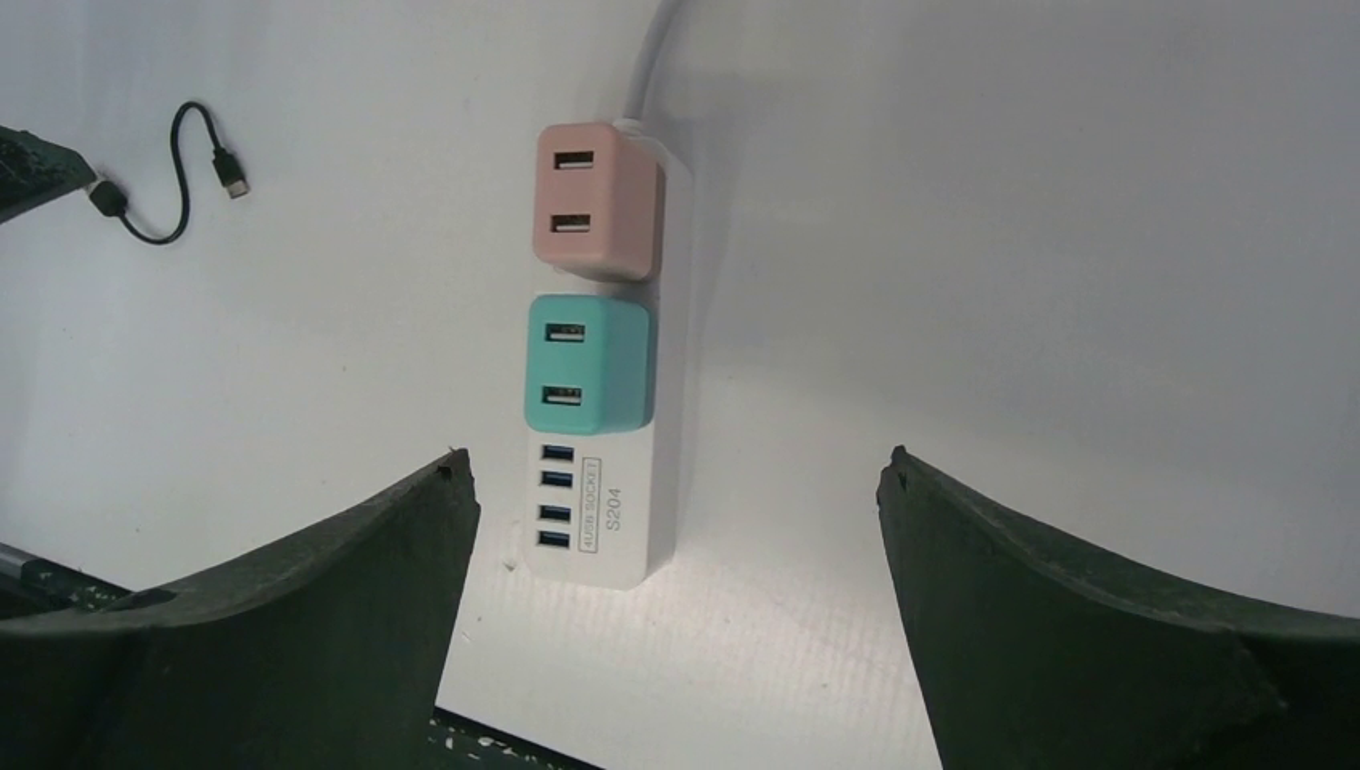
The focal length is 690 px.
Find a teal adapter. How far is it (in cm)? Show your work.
Location: (587, 380)
Endpoints: (585, 435), (593, 296)
Size in the image = √((593 − 585)² + (435 − 296)²) = 139 px
Real size ≈ 3.9 cm
Distance from the camera = focal length × real size ÷ size in the image = 690 × 3.9 ÷ 139 = 19.4 cm
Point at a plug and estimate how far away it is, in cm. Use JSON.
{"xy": [602, 180], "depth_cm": 19.3}
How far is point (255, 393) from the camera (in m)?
0.324
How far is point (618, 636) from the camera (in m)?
0.273
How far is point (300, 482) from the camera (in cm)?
31.7
